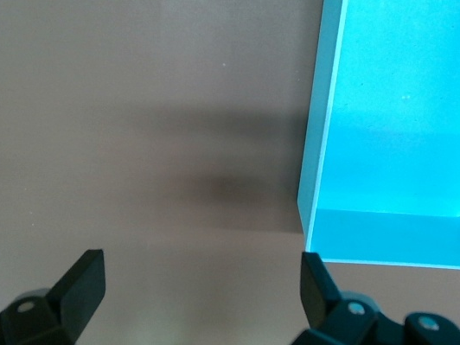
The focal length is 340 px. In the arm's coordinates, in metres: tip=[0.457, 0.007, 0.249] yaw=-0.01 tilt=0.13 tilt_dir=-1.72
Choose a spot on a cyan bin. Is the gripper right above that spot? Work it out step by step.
Cyan bin: pixel (401, 188)
Going straight down, the gripper lands at: (220, 138)
Gap right in the picture ≈ 0.230 m
Gap up in the picture ≈ -0.068 m
Picture right, in the arm's axes = (cos(yaw), sin(yaw)) = (cos(-0.01), sin(-0.01)) = (1.000, -0.010)
Picture up, in the arm's axes = (-sin(yaw), cos(yaw)) = (0.010, 1.000)
Move = gap right * picture right + gap up * picture up = 0.230 * (1.000, -0.010) + (-0.068) * (0.010, 1.000) = (0.229, -0.070) m
New position = tip + move = (0.457, 0.007) + (0.229, -0.070) = (0.686, -0.063) m
Distance to move = sqrt(0.229^2 + (-0.070)^2) = 0.239 m
Lined up (within 0.02 m)? 0.239 >= 0.02, so no
